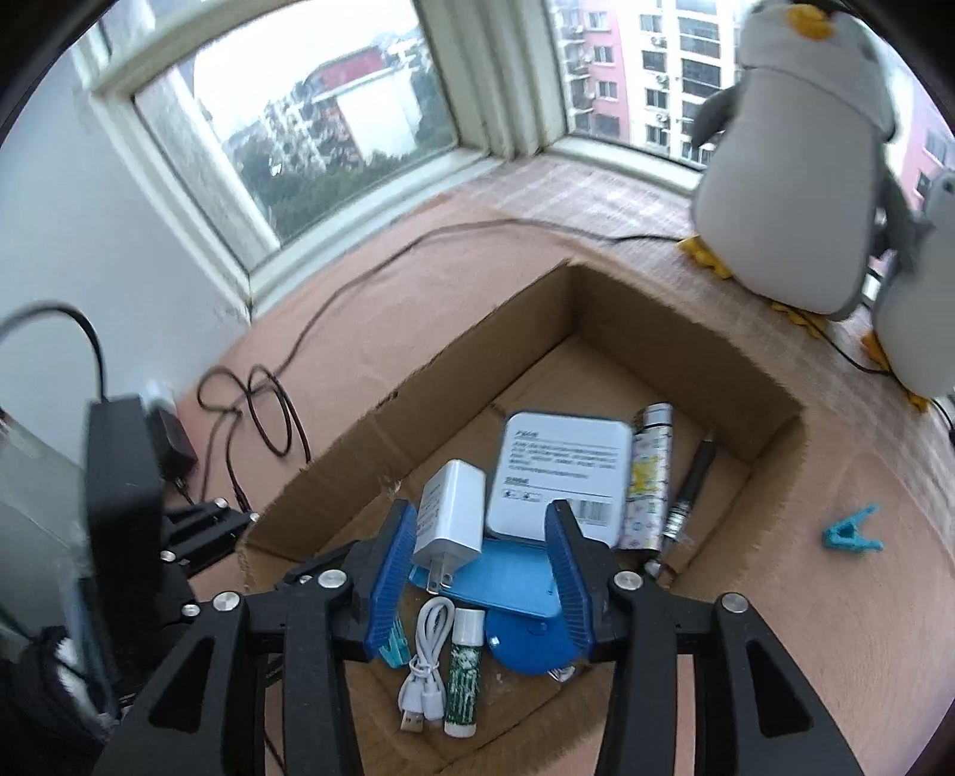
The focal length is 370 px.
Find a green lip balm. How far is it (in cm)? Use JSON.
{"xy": [464, 674], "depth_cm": 14.4}
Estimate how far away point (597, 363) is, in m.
0.233
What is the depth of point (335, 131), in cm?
33.1
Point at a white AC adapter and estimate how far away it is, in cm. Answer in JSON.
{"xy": [451, 508], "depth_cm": 16.4}
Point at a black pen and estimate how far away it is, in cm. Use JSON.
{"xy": [692, 484], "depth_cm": 16.9}
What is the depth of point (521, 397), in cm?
23.1
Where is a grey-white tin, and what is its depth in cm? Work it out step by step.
Pixel: (561, 471)
Edge pixels: (495, 471), (627, 486)
Size in the image = √((627 - 495)² + (486 - 471)²) = 133 px
Actual size ≈ 6.7 cm
Depth = focal length · actual size / size in the image = 370 · 6.7 / 133 = 18.6 cm
